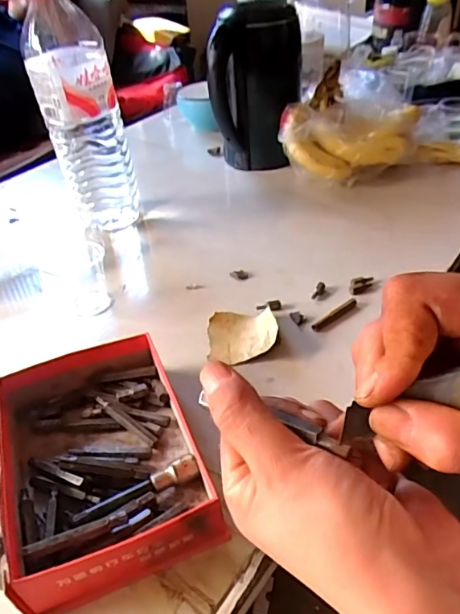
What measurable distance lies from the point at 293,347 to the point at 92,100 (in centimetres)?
41.6

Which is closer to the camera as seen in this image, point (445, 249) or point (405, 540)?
point (405, 540)

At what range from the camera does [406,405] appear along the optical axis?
176mm

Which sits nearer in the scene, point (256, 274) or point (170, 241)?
point (256, 274)

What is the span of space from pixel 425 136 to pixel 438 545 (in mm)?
889

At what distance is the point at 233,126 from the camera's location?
84.4 cm

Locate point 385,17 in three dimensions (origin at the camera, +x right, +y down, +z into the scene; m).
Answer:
(0.373, -0.693, 1.230)

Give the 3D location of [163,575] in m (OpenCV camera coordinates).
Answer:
(-0.048, 0.196, 0.354)

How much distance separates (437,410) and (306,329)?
15.14 inches

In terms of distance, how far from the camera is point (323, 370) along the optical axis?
0.504 metres

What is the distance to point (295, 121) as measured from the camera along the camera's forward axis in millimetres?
795

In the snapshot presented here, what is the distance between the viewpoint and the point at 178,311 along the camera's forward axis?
0.602m

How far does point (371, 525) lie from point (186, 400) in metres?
0.323

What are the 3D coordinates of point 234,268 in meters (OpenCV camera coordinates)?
(0.006, -0.051, 0.665)

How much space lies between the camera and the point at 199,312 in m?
0.594

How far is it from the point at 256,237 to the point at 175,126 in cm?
55.0

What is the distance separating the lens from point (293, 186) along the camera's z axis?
857mm

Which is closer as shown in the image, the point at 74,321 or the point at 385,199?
the point at 74,321

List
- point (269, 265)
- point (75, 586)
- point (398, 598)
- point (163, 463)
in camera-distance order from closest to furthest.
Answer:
point (398, 598)
point (75, 586)
point (163, 463)
point (269, 265)

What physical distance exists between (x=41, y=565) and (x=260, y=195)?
25.37 inches

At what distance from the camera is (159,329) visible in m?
0.578

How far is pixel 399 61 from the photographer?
3.872 feet

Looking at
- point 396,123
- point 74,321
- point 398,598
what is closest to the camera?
point 398,598
